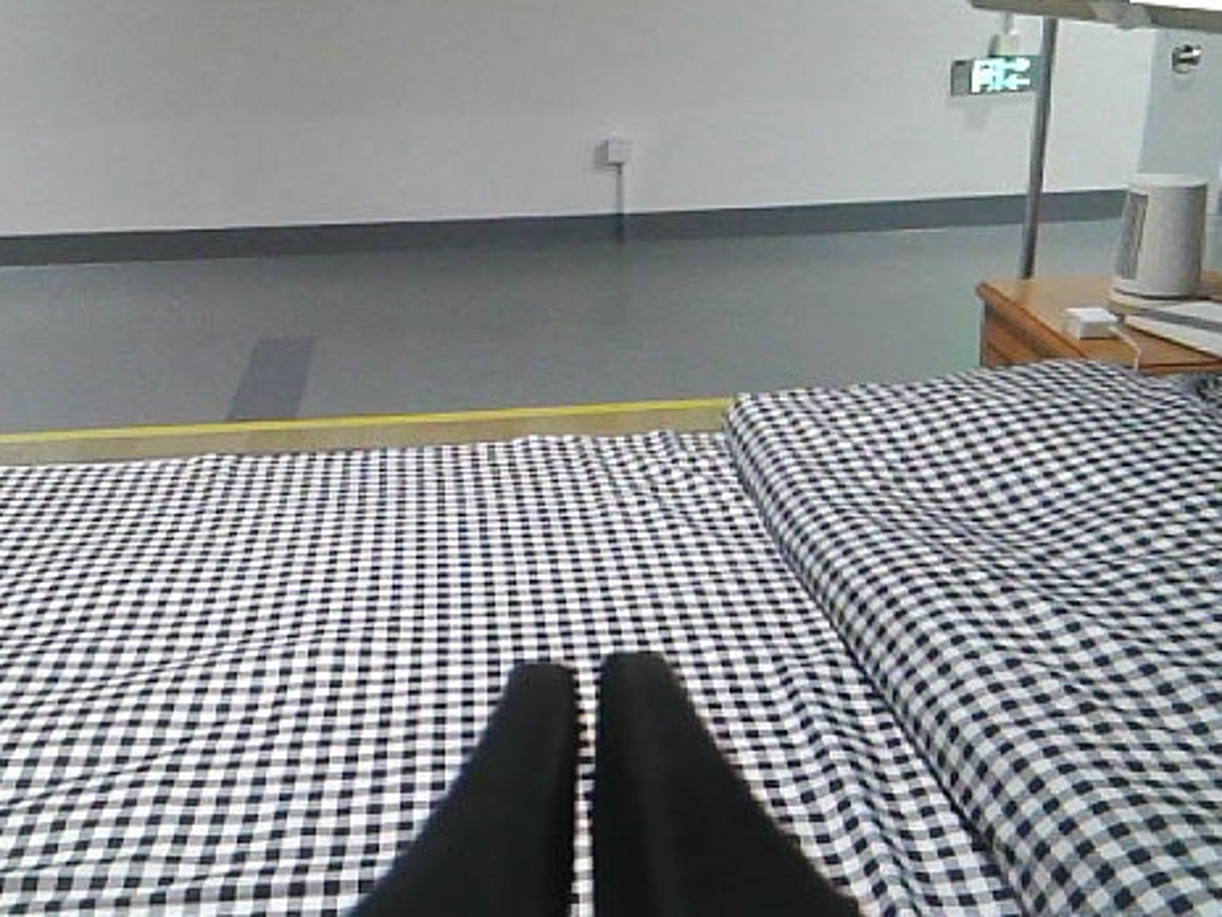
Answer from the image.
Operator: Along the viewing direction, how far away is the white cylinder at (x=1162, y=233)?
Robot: I'd say 191.6 centimetres.
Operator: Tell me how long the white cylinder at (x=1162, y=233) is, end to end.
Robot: 18.2 centimetres.
